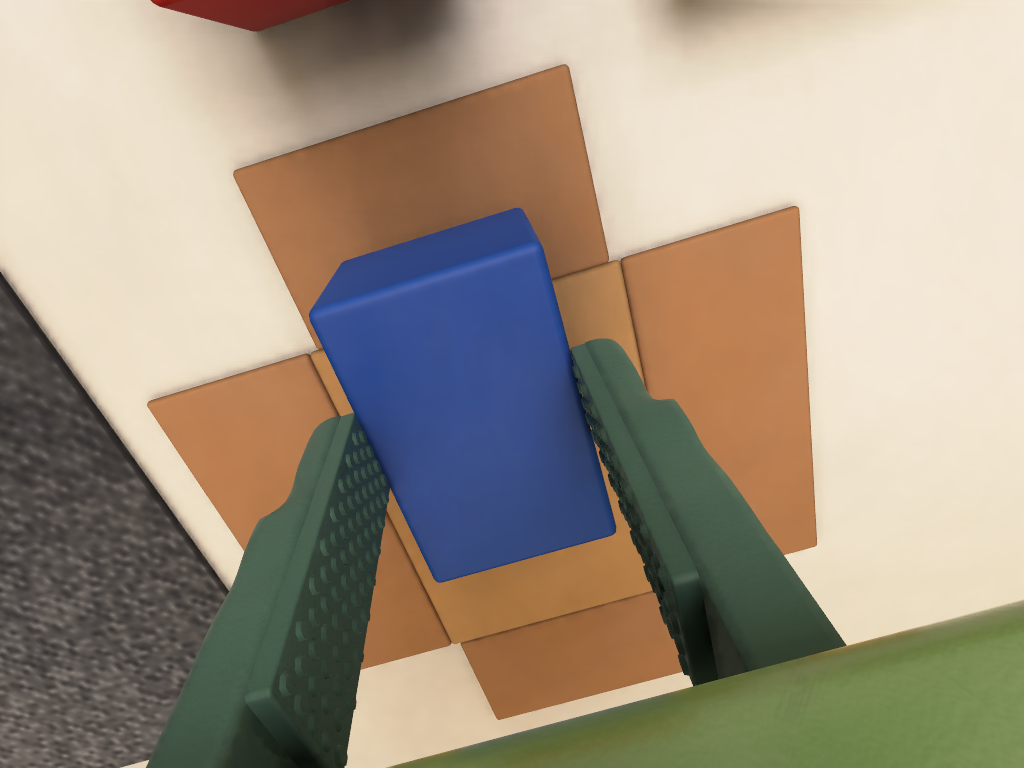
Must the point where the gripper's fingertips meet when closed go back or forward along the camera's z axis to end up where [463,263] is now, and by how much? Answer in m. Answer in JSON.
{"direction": "back", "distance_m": 0.028}

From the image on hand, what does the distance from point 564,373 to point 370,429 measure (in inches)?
1.77

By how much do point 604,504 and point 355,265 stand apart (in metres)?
0.085

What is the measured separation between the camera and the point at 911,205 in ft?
0.590

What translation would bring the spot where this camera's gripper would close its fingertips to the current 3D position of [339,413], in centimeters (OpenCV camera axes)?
(-4.7, 0.6, 4.7)

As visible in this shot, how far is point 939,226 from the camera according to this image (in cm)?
18.4

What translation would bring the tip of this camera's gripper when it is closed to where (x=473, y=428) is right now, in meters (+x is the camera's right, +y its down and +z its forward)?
(0.000, 0.006, -0.012)

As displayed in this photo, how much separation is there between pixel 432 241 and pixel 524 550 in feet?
0.266

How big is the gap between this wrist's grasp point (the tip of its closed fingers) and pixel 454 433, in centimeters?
1.5

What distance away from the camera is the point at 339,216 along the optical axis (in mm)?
164

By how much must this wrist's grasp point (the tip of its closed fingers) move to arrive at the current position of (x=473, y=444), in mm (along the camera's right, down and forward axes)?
(0, 10, -10)

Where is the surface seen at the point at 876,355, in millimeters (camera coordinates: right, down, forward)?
(125, -10, 203)

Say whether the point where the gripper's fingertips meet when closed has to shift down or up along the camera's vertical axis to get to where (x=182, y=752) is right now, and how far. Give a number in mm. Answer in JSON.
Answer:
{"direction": "down", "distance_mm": 38}

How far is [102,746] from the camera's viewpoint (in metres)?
0.256

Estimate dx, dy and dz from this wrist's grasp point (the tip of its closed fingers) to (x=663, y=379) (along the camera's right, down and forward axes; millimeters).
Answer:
(60, -5, 51)

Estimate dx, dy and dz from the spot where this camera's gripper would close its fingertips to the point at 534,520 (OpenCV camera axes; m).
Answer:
(0.015, 0.030, 0.001)

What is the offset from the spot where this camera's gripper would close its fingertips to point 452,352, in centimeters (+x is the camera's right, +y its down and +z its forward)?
(-0.3, -1.0, -2.1)

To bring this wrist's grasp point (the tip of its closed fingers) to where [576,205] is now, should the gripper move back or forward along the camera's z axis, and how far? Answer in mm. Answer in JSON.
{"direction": "forward", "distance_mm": 23}

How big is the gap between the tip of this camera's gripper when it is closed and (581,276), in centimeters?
5.7

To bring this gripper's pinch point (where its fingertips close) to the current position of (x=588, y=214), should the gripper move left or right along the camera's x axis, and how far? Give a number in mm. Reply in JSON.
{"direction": "right", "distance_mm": 31}
